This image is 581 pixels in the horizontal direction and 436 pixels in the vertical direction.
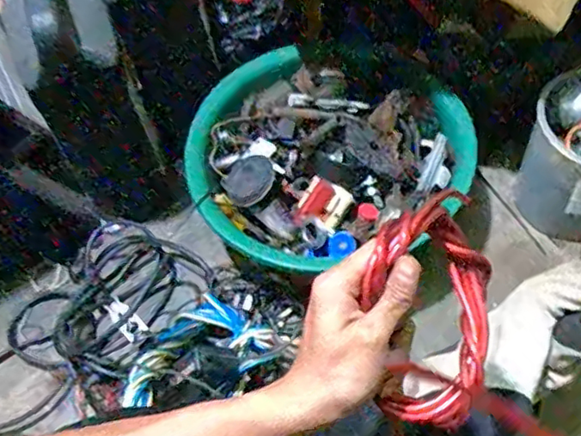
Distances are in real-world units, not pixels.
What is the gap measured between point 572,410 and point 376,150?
0.401 meters

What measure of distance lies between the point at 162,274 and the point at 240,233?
14.1cm

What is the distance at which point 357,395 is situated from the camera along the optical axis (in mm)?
351

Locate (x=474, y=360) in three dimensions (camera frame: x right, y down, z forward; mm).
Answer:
(125, 97, 390)

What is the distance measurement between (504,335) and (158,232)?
0.493 metres

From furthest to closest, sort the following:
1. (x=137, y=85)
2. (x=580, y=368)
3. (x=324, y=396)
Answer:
(x=137, y=85)
(x=580, y=368)
(x=324, y=396)

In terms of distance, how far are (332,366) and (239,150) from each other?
500 millimetres

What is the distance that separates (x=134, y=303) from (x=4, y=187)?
222 millimetres

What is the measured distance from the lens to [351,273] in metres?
0.368

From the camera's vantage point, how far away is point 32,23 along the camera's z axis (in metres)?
0.666

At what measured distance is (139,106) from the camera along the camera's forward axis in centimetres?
82.3

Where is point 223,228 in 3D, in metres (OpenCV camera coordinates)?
(-0.082, 0.013, 0.739)

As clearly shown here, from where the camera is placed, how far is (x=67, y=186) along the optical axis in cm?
84.1

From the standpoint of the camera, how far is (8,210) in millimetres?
828

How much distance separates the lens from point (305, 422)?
353mm

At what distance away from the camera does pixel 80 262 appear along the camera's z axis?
828mm

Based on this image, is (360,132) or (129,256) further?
(129,256)

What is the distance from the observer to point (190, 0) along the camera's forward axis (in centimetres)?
79.3

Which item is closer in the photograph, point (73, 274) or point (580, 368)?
point (580, 368)

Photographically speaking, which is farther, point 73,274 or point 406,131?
point 73,274

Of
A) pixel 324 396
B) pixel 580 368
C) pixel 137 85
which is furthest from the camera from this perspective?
pixel 137 85

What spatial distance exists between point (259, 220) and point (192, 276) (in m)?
0.145

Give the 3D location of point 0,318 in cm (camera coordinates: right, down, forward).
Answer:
(-38.3, 13.4, 80.7)
